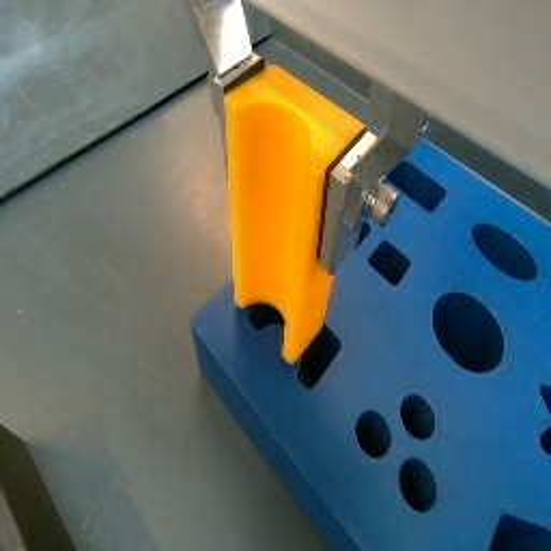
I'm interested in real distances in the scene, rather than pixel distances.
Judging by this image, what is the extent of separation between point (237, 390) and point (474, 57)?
0.15 metres

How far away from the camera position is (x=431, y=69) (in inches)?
2.67

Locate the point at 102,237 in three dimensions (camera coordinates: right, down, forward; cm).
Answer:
(-14.3, -2.4, 28.6)

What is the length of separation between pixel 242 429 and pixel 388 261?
134 millimetres

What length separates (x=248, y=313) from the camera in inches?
7.88

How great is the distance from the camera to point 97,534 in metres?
0.19

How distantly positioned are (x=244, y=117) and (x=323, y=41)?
0.05 metres

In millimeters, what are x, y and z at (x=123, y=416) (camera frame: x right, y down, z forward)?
(-95, 69, 218)

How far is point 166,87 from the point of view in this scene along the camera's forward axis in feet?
1.24

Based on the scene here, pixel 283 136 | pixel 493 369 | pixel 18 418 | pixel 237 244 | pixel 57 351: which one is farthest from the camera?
pixel 57 351

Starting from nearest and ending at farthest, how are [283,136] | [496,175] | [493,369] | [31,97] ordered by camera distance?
[283,136] < [493,369] < [31,97] < [496,175]

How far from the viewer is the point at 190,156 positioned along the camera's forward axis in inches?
13.33

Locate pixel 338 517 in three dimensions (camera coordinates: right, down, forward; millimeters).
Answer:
(32, 83, 153)

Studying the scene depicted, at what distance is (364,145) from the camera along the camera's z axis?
0.11 meters

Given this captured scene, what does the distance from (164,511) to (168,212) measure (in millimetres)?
185

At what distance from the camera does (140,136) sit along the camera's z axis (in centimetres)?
35.0

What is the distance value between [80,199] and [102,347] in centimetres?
12.4

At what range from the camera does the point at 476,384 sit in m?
0.19

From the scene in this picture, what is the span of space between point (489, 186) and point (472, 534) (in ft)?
0.64

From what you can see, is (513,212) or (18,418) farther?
(513,212)

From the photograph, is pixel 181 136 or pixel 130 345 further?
pixel 181 136

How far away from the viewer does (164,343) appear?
0.24 m
